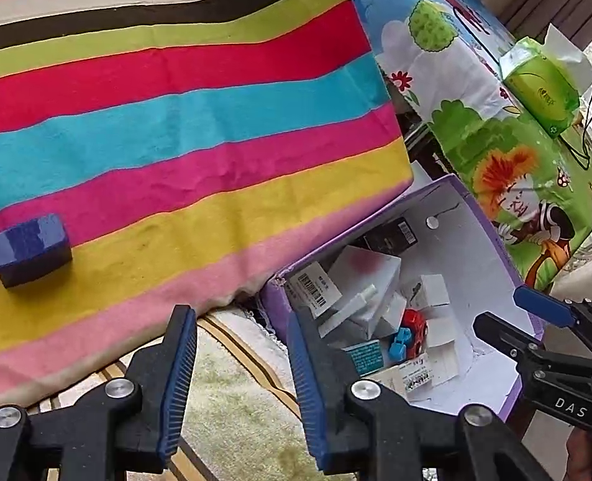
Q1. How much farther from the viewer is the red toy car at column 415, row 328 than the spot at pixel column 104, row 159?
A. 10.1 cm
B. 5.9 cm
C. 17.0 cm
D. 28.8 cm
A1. C

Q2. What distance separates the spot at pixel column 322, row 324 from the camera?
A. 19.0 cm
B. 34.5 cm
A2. B

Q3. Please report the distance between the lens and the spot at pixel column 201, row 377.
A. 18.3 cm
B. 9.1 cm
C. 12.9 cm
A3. A

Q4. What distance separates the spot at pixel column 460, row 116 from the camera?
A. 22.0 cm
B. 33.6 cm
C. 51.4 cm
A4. C

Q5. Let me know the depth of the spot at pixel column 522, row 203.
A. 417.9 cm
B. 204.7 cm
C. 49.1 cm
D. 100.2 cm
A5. C

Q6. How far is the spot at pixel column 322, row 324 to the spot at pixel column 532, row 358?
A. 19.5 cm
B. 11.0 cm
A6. A

